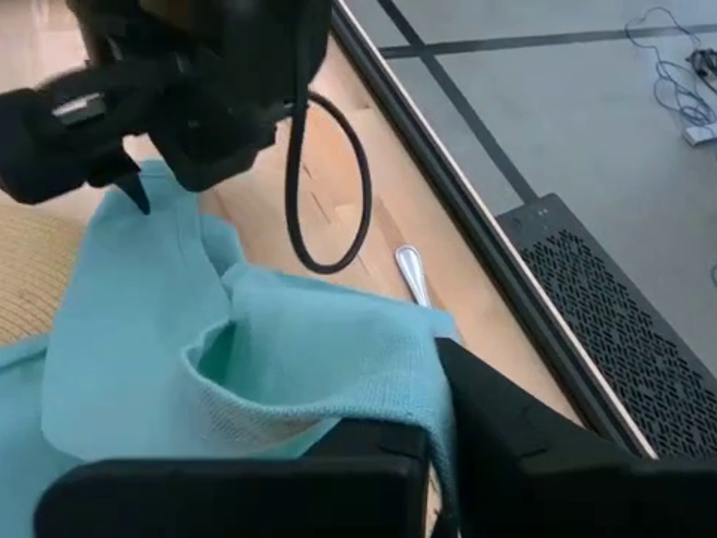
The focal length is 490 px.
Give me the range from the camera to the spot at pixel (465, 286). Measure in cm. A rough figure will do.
approx. 39 cm

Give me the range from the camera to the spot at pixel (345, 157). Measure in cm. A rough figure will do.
approx. 44 cm

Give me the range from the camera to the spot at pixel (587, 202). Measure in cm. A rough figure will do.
approx. 167 cm

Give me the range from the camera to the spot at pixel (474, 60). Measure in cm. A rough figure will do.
approx. 198 cm

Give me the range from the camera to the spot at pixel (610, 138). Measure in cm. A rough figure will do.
approx. 190 cm

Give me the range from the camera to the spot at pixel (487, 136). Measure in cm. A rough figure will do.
approx. 174 cm

